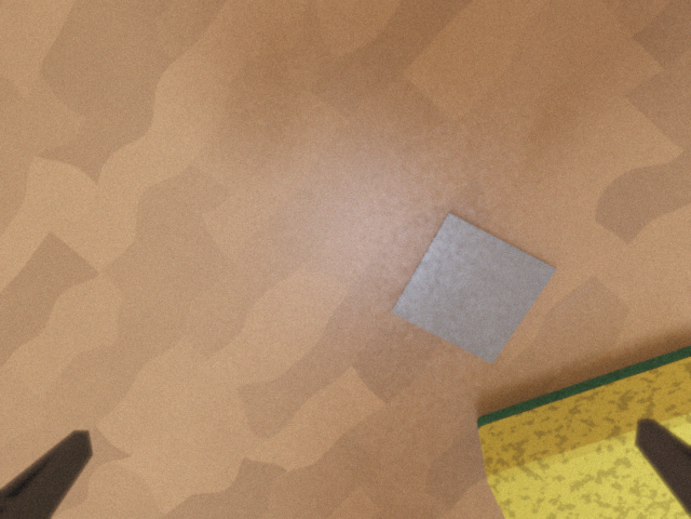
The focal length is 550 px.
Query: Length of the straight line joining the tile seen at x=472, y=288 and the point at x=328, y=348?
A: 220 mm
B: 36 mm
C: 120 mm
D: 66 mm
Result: D
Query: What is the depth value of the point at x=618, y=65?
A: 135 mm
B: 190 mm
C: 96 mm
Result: B
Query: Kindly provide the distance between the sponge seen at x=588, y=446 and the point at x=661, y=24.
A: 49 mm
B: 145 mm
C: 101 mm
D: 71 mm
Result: B
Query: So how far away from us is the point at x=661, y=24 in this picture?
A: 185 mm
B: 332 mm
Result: A
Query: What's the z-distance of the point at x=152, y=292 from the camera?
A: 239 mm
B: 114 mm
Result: A
